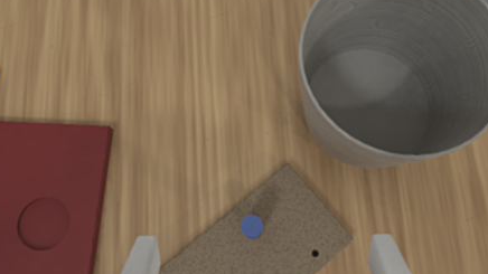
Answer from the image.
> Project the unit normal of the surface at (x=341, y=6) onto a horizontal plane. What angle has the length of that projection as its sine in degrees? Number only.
83
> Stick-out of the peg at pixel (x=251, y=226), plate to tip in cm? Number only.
4.0
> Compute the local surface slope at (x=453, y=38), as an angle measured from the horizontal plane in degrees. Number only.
83
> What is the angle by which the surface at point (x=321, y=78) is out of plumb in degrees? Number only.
89
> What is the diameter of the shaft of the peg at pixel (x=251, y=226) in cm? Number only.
1.2
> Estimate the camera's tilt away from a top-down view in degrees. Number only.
14
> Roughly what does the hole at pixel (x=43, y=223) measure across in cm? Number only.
3.4
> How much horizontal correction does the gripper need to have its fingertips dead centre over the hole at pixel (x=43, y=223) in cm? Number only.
14.2
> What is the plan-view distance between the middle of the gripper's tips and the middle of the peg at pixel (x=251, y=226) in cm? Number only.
1.4
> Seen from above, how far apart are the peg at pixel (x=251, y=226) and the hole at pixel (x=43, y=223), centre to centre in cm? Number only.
13.5
